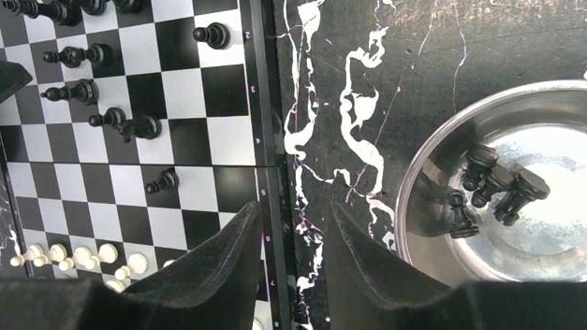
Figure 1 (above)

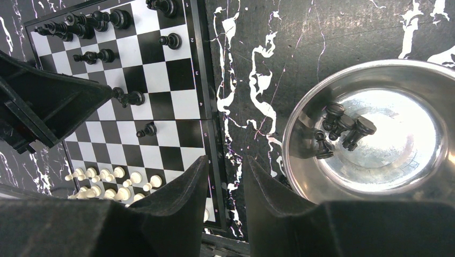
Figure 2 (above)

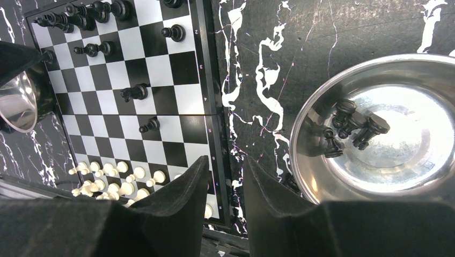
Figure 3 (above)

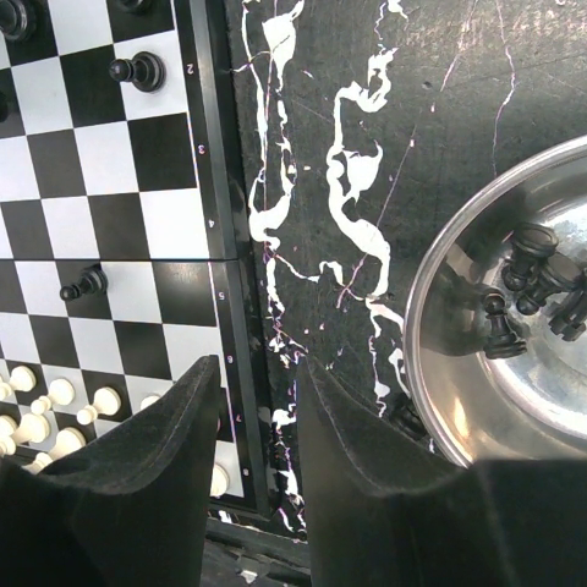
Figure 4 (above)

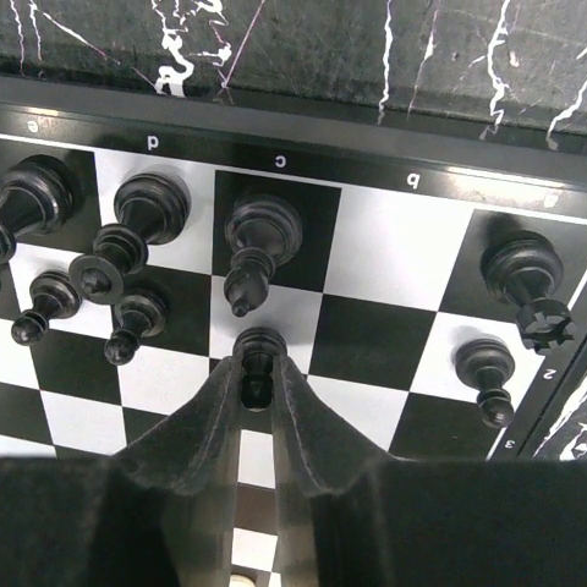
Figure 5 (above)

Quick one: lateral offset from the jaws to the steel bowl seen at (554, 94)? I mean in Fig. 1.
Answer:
0.110 m right, approximately.
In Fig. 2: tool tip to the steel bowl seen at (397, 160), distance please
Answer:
0.154 m.
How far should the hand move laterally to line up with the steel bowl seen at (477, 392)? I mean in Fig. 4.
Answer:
I'd say 0.086 m right.
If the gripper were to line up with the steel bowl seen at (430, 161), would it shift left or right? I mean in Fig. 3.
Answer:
Going by the photo, right.
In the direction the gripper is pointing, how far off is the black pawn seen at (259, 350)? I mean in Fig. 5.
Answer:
Around 0.005 m forward.
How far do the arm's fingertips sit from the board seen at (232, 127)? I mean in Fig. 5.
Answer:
roughly 0.066 m
